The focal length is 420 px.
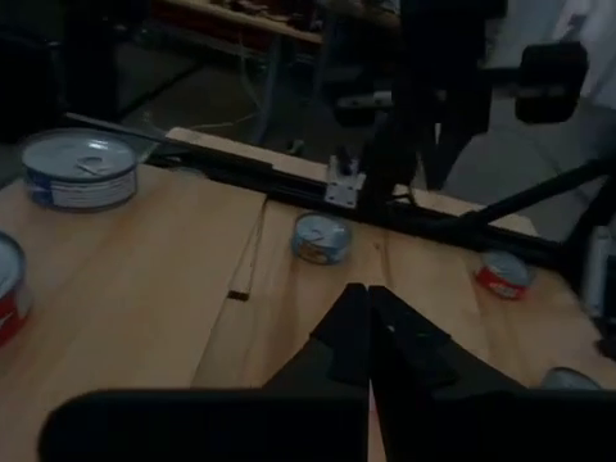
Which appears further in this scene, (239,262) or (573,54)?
(239,262)

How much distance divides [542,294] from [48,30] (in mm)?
2498

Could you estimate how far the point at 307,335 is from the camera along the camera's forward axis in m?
0.478

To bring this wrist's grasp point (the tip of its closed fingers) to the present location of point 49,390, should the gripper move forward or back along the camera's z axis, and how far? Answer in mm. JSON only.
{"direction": "forward", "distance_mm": 110}

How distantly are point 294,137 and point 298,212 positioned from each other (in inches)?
94.92

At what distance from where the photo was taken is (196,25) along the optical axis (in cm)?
367.6

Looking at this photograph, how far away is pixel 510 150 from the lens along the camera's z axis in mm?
4011

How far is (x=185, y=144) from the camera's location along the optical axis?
74.5 centimetres

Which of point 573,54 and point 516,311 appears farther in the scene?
point 516,311

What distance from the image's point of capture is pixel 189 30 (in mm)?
3715

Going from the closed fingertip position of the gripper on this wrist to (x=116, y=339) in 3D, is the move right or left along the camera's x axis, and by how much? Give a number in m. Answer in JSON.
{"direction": "left", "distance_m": 0.130}

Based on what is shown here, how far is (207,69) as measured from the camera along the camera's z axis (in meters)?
3.937

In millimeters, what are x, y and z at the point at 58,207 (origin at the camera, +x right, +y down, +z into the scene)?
(-192, -18, 333)

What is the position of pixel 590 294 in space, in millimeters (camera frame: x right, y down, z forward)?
(462, 104, 643)

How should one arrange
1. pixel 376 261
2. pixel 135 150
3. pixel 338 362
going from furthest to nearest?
pixel 376 261, pixel 135 150, pixel 338 362

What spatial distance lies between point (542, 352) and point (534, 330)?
1.64 inches

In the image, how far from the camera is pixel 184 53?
13.481ft

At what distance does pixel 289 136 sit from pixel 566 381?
273.3 cm

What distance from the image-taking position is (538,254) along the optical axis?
716 millimetres

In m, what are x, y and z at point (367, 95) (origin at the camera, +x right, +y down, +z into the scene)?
(0.048, -0.109, 0.332)

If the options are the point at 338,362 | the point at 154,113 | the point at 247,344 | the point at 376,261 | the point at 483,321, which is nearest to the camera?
the point at 338,362

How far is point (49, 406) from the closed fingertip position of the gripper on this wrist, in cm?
19.0

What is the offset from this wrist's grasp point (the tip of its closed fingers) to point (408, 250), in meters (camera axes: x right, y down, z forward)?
(0.147, 0.012, 0.561)

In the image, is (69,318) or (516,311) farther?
(516,311)

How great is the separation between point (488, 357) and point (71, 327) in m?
0.458

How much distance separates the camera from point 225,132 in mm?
2916

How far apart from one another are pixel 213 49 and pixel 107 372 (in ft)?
13.892
